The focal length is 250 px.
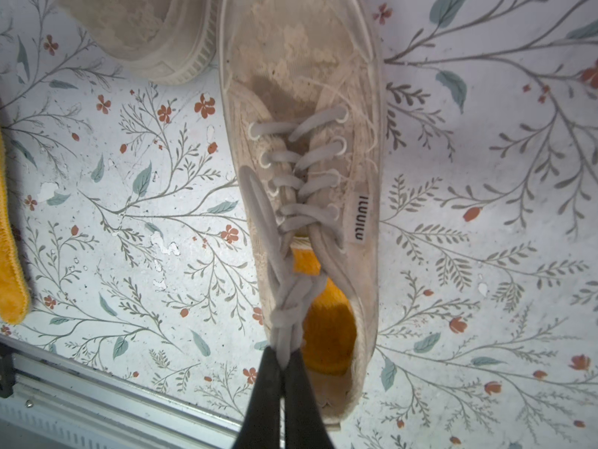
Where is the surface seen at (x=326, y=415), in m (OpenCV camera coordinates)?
(0.014, 0.094, 0.136)

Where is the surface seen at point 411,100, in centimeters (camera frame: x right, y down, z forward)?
(7.3, -7.6, 16.8)

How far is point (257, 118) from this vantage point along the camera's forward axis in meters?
0.129

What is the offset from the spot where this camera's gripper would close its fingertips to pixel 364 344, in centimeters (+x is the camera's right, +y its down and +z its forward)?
(3.9, 0.8, 3.7)

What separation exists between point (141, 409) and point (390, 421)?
266mm

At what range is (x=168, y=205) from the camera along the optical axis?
0.695 ft

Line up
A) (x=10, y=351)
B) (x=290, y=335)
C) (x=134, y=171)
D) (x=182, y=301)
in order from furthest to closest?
(x=10, y=351)
(x=182, y=301)
(x=134, y=171)
(x=290, y=335)

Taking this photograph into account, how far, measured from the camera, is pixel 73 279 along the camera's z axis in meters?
0.249

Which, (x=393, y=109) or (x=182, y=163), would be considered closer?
(x=393, y=109)

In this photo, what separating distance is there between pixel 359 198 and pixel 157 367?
271 mm

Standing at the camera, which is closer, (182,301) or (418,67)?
(418,67)

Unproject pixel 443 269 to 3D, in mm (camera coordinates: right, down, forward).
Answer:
(105, 31, 192)

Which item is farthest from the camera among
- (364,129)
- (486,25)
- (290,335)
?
(486,25)

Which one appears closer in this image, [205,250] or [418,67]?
[418,67]

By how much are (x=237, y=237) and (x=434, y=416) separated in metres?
0.219

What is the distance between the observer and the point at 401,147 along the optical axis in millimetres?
176

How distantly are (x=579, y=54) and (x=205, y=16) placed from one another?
0.221 meters

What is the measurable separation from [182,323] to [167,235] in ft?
0.275

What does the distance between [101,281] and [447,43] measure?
34.3cm

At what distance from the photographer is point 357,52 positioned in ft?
0.412

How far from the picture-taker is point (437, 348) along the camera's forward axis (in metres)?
0.207

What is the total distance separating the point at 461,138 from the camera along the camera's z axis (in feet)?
0.557

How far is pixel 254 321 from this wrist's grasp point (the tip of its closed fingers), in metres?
0.140

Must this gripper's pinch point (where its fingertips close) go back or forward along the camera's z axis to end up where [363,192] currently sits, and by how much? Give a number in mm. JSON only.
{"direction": "forward", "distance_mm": 37}

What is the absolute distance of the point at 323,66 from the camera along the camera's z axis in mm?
130

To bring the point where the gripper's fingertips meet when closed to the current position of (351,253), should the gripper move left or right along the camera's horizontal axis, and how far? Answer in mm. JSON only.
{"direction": "right", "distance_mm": 32}

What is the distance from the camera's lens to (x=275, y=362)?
84 mm
